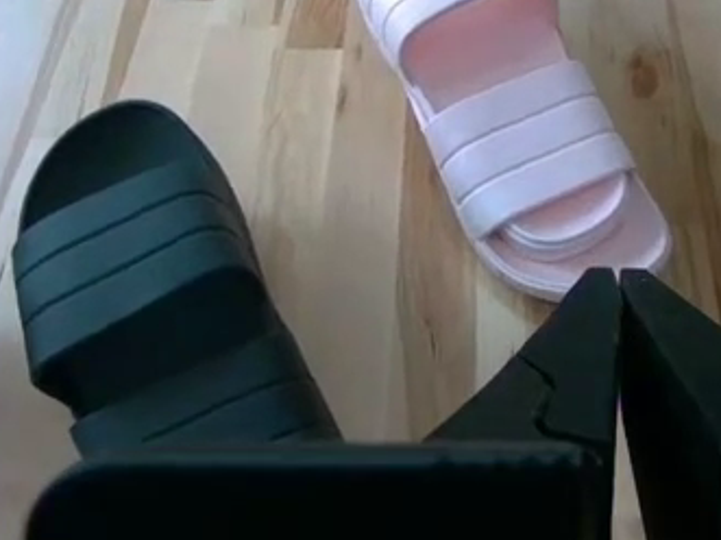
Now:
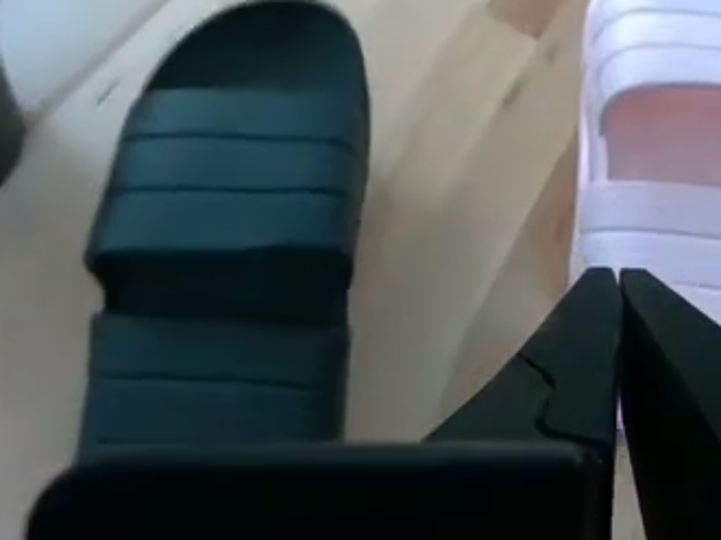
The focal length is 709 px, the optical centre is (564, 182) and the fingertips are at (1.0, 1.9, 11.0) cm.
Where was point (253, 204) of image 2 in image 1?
[145, 267]
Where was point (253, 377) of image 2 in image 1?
[223, 401]
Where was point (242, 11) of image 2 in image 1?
[68, 138]
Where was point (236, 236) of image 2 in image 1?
[141, 297]
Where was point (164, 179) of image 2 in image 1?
[61, 289]
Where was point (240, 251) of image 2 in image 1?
[151, 305]
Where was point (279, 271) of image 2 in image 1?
[196, 307]
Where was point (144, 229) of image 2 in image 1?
[64, 331]
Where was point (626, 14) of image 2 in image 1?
out of view
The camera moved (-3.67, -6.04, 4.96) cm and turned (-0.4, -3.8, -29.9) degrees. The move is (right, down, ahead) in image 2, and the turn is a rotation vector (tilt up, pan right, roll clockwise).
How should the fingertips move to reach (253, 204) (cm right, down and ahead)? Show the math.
Same point in image 1: (145, 267)
Lens distortion: small
Corrected for the turn = (145, 267) rotated by (0.4, 3.8, 29.9) degrees = (218, 59)
Shift in y = 59 - 204 = -145 px
Pixels from centre = 59 - 182 = -123 px
Depth = (focal length × move down - pixels from centre × move ahead) / shift = (709 × (-6.04) - (-123) × 4.96) / (-145) = (-4282.36 - (-610.08)) / (-145) = -3672.28 / (-145) = 25.3 cm
Right of the camera = (x - centre x) × depth / focal length = (253 - 564) × 25.3 / 709 = -11.1 cm
Down from the camera = (y - centre y) × depth / focal length = (204 - 182) × 25.3 / 709 = 0.8 cm
From the fingertips = (right, down, depth) - fingertips = (-11.1, 0.8, 25.3) - (1.0, 1.9, 11.0) = (-12.1, -1.1, 14.3) cm
Between the fingers? no
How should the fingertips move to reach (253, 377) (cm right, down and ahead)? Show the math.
Same point in image 1: (223, 401)
Lens distortion: small
Corrected for the turn = (223, 401) rotated by (0.4, 3.8, 29.9) degrees = (218, 208)
Shift in y = 208 - 377 = -169 px
Pixels from centre = 208 - 182 = 26 px
Depth = (focal length × move down - pixels from centre × move ahead) / shift = (709 × (-6.04) - 26 × 4.96) / (-169) = (-4282.36 - 128.96) / (-169) = -4411.32 / (-169) = 26.1 cm
Right of the camera = (x - centre x) × depth / focal length = (253 - 564) × 26.1 / 709 = -11.4 cm
Down from the camera = (y - centre y) × depth / focal length = (377 - 182) × 26.1 / 709 = 7.2 cm
From the fingertips = (right, down, depth) - fingertips = (-11.4, 7.2, 26.1) - (1.0, 1.9, 11.0) = (-12.4, 5.3, 15.1) cm
Between the fingers? no
